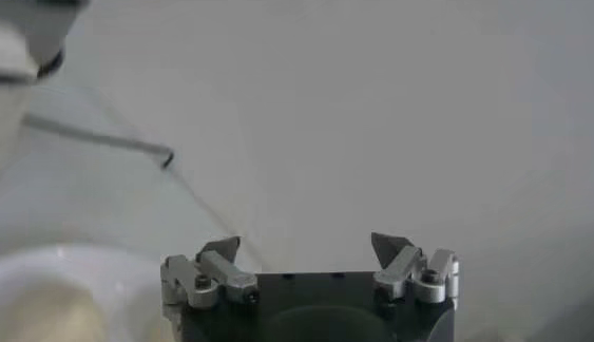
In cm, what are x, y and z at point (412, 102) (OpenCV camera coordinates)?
(15.8, -9.4, 47.6)

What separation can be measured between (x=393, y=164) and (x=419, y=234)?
11.0 centimetres

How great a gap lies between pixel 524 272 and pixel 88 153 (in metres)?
0.673

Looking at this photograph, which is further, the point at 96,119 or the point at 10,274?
the point at 96,119

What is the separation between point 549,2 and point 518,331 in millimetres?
437

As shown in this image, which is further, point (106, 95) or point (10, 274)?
point (106, 95)

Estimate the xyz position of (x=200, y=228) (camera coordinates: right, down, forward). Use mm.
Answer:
(-162, 97, 587)

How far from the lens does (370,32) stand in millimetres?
476

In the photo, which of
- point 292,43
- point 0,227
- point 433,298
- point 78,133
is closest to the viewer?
point 433,298

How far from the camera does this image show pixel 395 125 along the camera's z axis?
486mm

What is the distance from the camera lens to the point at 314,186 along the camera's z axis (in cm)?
53.2

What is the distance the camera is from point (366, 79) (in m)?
0.487

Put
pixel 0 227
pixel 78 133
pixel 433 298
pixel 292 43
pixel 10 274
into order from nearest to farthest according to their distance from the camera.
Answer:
1. pixel 433 298
2. pixel 10 274
3. pixel 0 227
4. pixel 292 43
5. pixel 78 133

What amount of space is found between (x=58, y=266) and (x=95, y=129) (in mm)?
339

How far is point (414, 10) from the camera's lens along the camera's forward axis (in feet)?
1.497

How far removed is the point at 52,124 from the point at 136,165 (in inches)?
5.52

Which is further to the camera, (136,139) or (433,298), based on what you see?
(136,139)

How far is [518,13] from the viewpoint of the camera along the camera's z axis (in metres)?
0.426

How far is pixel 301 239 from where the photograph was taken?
55.8 cm

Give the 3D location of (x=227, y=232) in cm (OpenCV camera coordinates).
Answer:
(-11.9, 10.5, 59.5)

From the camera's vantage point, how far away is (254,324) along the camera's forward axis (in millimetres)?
135

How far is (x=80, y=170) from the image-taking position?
51.1 cm

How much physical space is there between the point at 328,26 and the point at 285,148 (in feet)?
0.611
